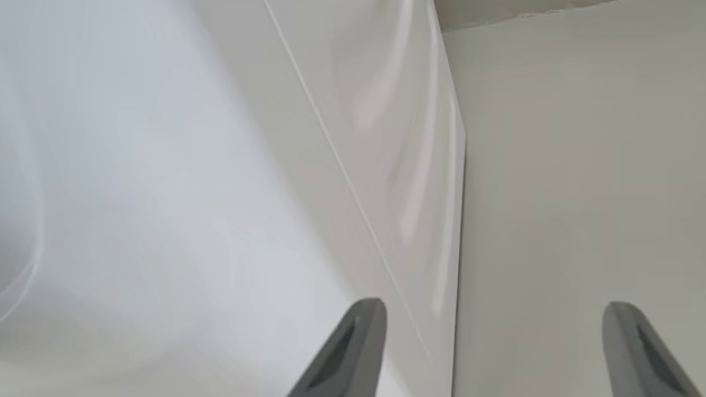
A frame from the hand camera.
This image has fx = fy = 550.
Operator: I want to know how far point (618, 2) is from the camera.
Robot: The camera is 82 centimetres from point (618, 2).
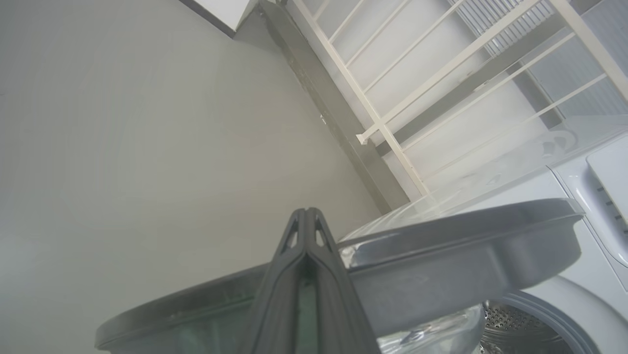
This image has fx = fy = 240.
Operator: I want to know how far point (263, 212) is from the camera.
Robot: The camera is 77 centimetres from point (263, 212).
